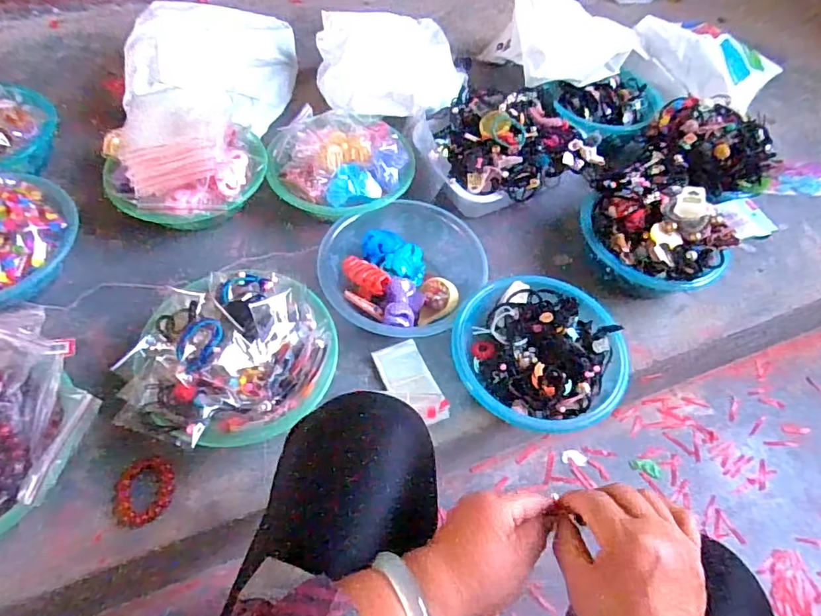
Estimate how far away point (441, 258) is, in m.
0.739
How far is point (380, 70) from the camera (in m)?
0.941
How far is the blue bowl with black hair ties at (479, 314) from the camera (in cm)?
70.5
